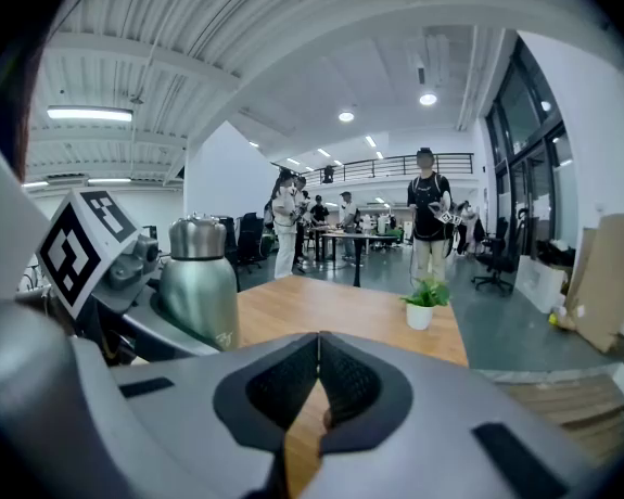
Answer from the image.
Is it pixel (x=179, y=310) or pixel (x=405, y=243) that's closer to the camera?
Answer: Pixel (x=179, y=310), by the look of it.
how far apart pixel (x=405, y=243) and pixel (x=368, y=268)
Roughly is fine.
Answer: ~3.4m
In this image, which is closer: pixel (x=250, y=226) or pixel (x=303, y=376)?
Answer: Pixel (x=303, y=376), it seems.
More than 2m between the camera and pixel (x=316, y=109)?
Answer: yes
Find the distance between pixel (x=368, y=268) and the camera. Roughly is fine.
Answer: The camera is 3.3m from pixel (x=368, y=268).
